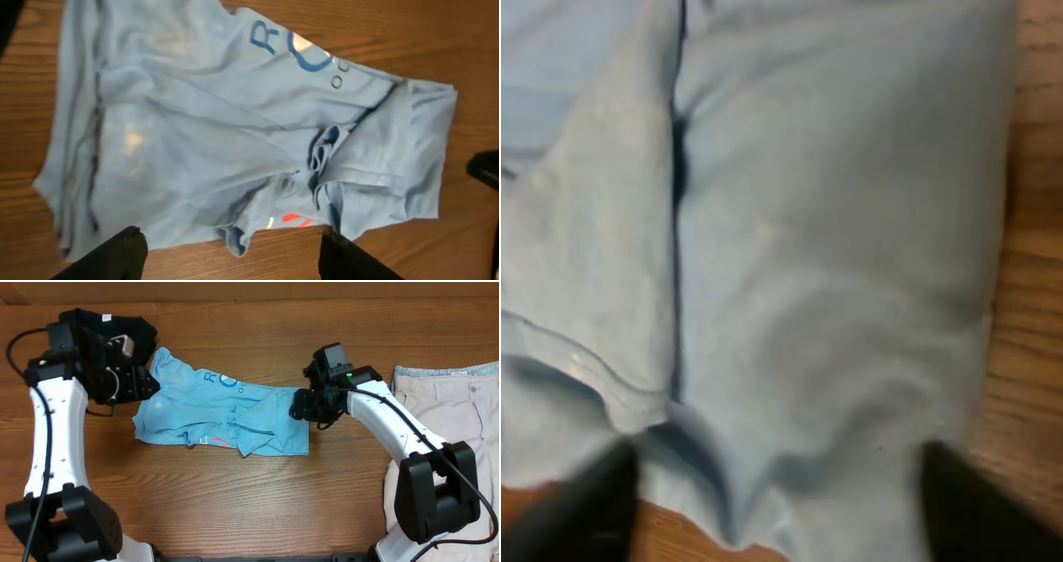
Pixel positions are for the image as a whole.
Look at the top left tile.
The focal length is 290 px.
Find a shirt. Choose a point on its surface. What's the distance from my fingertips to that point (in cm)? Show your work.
Where the fingertips would meet: at (231, 241), depth ≈ 9.5 cm
Shirt: at (197, 129), depth ≈ 27.6 cm
Forward = object depth − fingertip depth = 27.6 − 9.5 = 18.1 cm
Right of the fingertips ≈ -3.3 cm
Down from the fingertips ≈ -4.2 cm
Total distance = √(forward² + right² + down²) = √(18.1² + (-3.3)² + (-4.2)²) = 18.9 cm
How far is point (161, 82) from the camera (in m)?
0.261
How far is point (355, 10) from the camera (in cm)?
34.5
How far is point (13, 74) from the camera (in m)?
0.218
